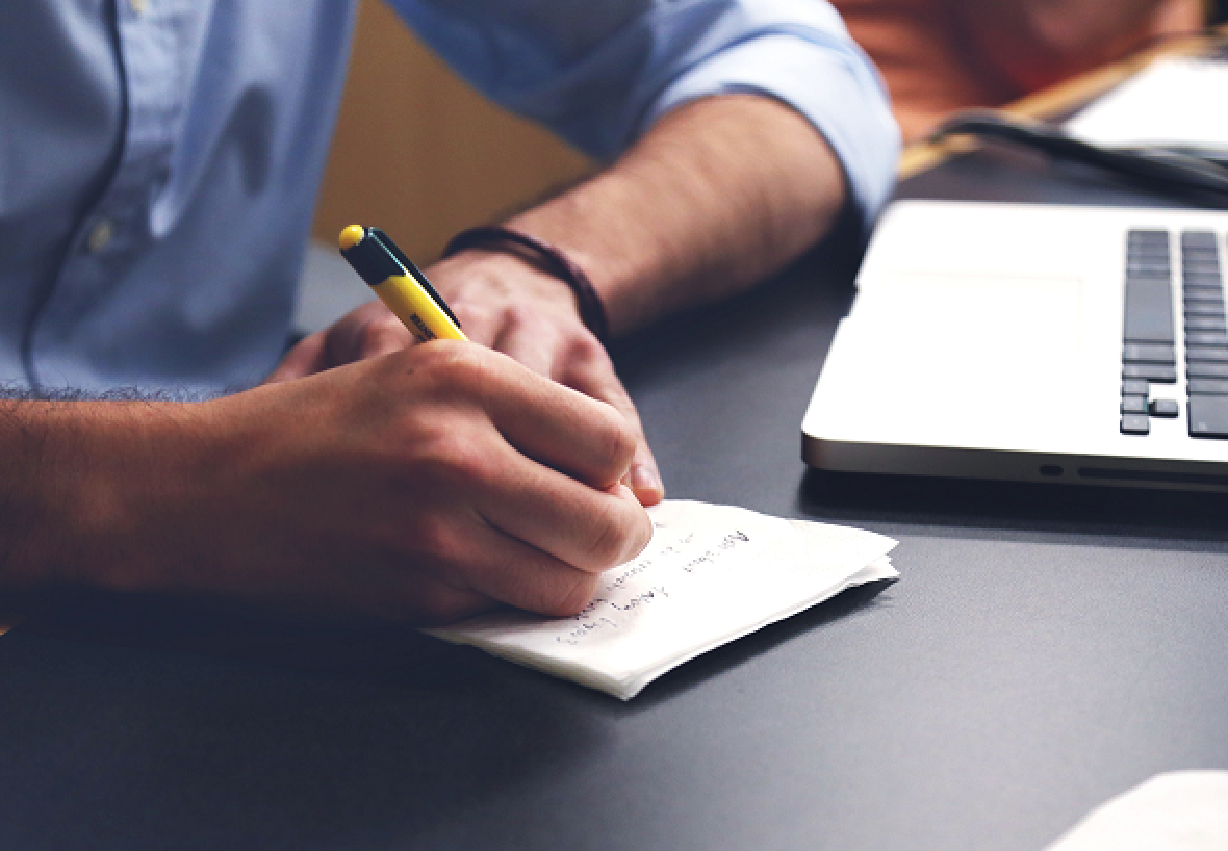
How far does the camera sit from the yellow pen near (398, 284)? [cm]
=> Around 51.5 centimetres.
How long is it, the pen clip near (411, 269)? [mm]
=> Around 39 millimetres long.
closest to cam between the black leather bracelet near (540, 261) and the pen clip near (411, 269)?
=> The pen clip is closest.
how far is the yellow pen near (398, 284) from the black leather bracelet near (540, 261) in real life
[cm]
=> Just about 18.2 centimetres.
